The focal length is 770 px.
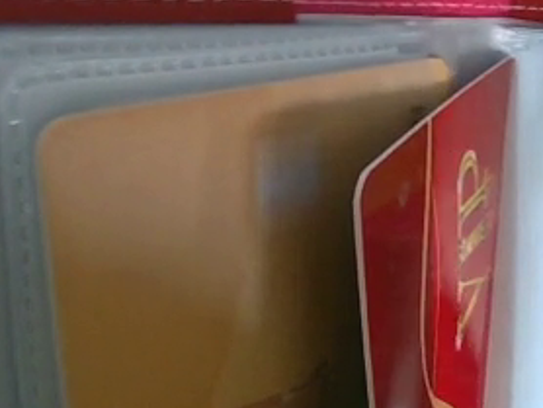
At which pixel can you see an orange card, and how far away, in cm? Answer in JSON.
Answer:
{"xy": [198, 303], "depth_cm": 9.1}

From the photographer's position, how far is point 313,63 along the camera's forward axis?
0.094m

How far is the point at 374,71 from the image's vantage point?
98 millimetres

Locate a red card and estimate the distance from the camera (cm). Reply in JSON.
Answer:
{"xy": [448, 244], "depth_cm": 10.2}

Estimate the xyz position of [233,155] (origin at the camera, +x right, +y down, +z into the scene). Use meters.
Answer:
(-0.004, -0.006, 0.089)

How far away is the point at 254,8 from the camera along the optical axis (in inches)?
3.49

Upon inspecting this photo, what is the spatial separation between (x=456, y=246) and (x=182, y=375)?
4.0cm

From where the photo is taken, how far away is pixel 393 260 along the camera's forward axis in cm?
9.2

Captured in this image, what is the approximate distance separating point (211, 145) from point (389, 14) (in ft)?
0.106

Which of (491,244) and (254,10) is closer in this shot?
(254,10)

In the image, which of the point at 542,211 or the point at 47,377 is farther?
the point at 542,211

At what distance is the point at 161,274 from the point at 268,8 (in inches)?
1.29

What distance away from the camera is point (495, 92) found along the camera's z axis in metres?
0.107

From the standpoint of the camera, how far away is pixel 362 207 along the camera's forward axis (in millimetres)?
86

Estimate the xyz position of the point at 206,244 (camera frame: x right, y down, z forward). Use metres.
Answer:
(-0.007, 0.005, 0.090)

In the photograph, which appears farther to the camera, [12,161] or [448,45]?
[448,45]

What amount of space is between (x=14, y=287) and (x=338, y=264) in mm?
42

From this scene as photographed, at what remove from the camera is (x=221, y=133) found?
0.088m

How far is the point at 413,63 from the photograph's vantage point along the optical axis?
0.335ft
